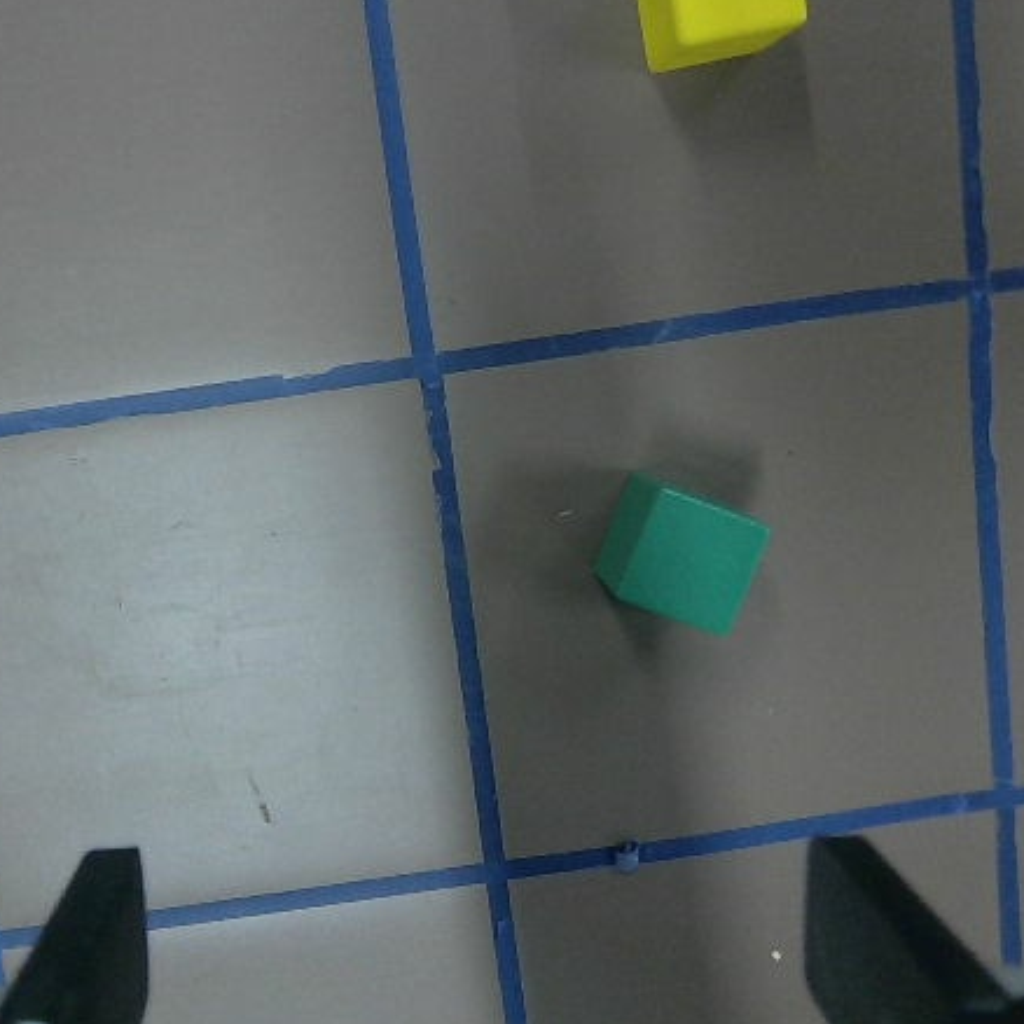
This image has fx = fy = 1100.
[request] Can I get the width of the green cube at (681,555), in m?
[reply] 0.061 m
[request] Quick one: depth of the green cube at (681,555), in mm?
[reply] 442 mm
